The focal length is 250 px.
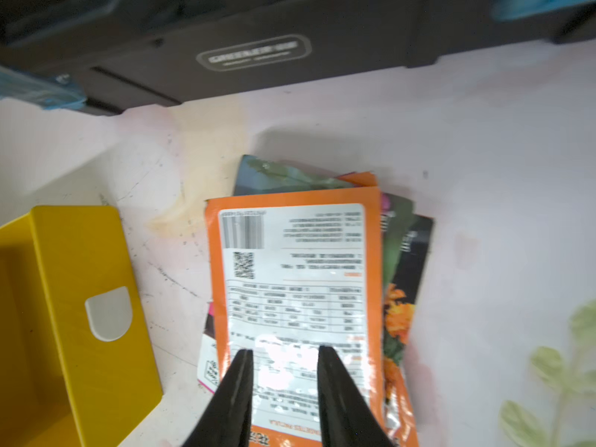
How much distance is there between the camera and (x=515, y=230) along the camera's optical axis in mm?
152

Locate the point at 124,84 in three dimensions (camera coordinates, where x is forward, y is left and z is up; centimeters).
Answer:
(15.3, 11.2, 8.4)

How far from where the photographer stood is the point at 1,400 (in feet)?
0.82

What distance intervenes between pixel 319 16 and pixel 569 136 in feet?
0.48

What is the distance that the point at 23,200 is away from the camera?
279 mm

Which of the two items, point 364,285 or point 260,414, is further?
point 260,414

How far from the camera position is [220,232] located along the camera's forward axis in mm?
171

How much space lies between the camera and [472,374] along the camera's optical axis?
16.3 cm

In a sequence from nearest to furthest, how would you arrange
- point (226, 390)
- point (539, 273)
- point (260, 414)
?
point (226, 390) < point (539, 273) < point (260, 414)

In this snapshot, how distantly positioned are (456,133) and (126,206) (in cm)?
27.7

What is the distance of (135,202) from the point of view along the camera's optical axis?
231 millimetres

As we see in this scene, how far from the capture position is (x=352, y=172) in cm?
17.5

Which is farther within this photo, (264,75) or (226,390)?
(264,75)

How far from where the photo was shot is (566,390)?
15.1cm

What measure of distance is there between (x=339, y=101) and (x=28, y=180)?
0.36m

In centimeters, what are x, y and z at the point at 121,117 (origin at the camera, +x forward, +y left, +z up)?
(22.8, 16.9, 9.5)

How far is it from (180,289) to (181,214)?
64 millimetres
